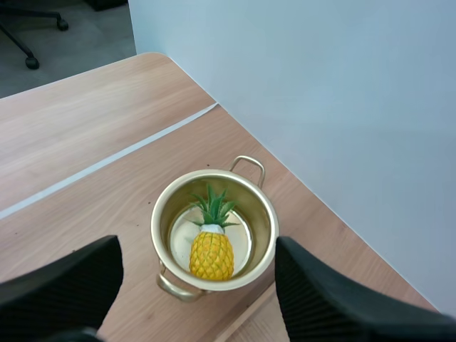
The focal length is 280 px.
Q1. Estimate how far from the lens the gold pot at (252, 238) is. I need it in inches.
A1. That's 16.4 in.

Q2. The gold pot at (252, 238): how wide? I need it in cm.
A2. About 16.4 cm, judging by the image.

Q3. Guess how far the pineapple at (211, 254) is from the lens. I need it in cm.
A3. Roughly 34.2 cm.

